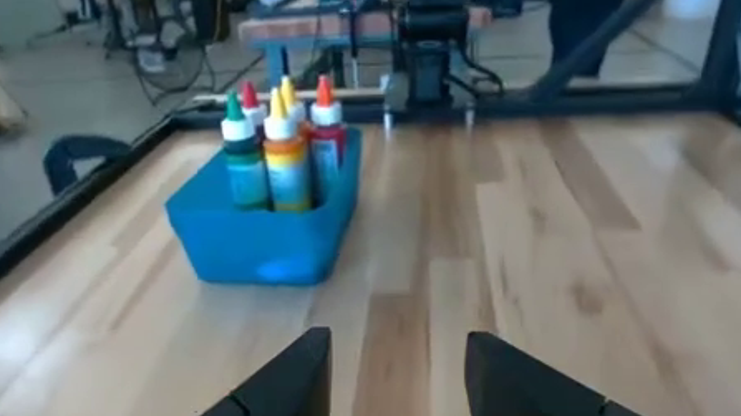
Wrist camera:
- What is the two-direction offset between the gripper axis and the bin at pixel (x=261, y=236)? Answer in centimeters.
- left 8.4 cm; down 6.0 cm
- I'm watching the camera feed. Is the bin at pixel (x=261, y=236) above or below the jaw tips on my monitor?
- above
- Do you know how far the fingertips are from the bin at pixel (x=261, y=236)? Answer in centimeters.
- 30.1 cm
